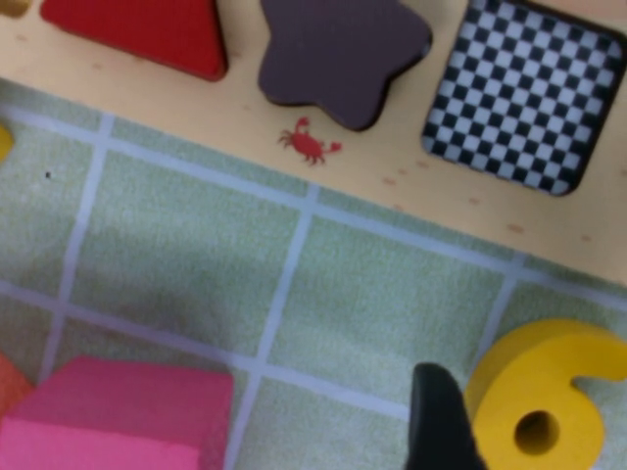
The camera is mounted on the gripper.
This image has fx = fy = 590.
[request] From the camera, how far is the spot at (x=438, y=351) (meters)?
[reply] 0.142 m
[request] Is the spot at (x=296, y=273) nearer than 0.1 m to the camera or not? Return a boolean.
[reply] false
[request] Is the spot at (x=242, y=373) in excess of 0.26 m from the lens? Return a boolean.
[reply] false
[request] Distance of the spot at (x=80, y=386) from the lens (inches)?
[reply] 5.1 in
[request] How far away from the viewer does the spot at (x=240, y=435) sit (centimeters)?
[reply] 14.8 cm
